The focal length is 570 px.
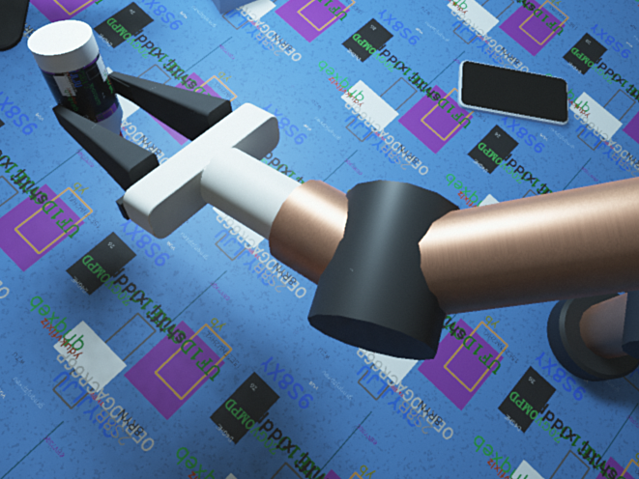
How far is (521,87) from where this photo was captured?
0.730m

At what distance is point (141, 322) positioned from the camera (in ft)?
1.927

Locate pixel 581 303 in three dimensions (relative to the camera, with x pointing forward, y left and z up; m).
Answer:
(0.613, -0.283, -0.070)

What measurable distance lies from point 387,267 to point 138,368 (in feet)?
1.194

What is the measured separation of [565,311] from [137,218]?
1.497 ft

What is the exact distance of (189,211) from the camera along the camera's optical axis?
39.4 cm

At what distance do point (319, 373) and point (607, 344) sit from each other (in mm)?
291

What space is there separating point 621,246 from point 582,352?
36.5 centimetres

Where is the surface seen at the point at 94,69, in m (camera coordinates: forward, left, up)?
(0.436, 0.169, 0.128)

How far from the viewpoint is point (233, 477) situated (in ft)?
1.803

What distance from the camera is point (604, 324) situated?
1.839ft

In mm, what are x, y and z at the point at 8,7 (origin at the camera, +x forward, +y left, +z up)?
(677, 360, 269)

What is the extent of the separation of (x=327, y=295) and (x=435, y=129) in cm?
44.7

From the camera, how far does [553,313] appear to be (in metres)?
0.628

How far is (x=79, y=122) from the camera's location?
0.426 metres

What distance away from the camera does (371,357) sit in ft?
1.977

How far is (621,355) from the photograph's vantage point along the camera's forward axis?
57.5 cm
